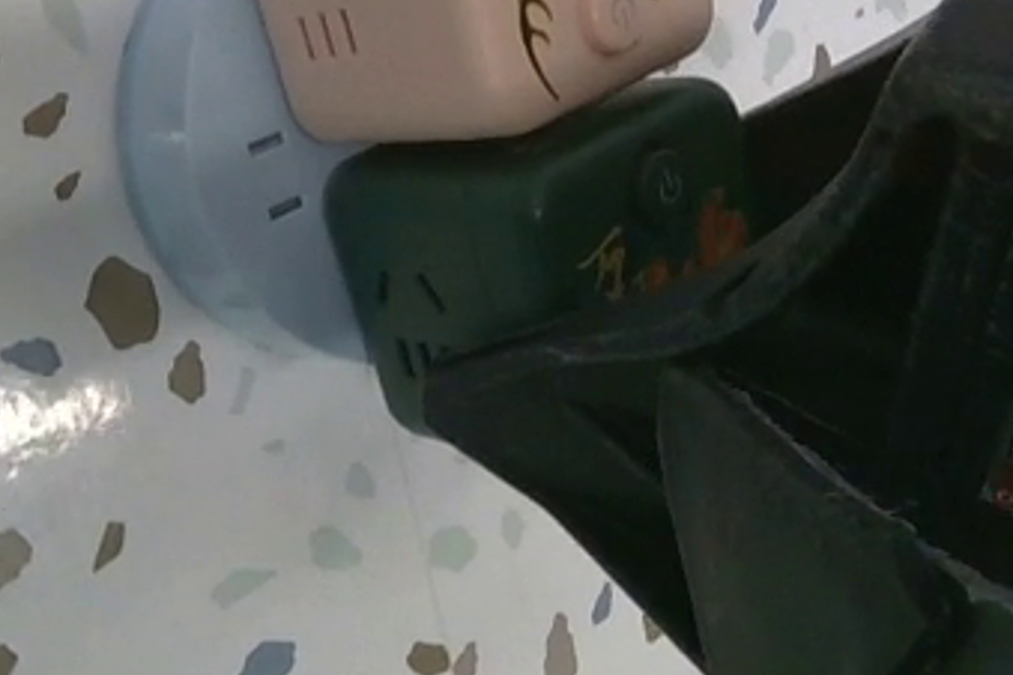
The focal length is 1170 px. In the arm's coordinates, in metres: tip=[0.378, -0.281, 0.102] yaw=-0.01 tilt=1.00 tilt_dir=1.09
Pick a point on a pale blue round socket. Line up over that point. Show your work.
Pale blue round socket: at (228, 177)
Spot straight below the gripper: (55, 316)
Gap right in the image: about 0.024 m
Gap up in the image: about 0.027 m
Image right, in the arm's axes = (cos(yaw), sin(yaw)) = (cos(-0.01), sin(-0.01)) = (1.000, -0.010)
Image up, in the arm's axes = (-sin(yaw), cos(yaw)) = (0.010, 1.000)
Move = gap right * image right + gap up * image up = 0.024 * (1.000, -0.010) + 0.027 * (0.010, 1.000) = (0.024, 0.027) m
New position = tip + move = (0.378, -0.281) + (0.024, 0.027) = (0.402, -0.254) m
Length of the move = sqrt(0.024^2 + 0.027^2) = 0.036 m
Already lined up (within 0.02 m)? 0.036 >= 0.02, so no
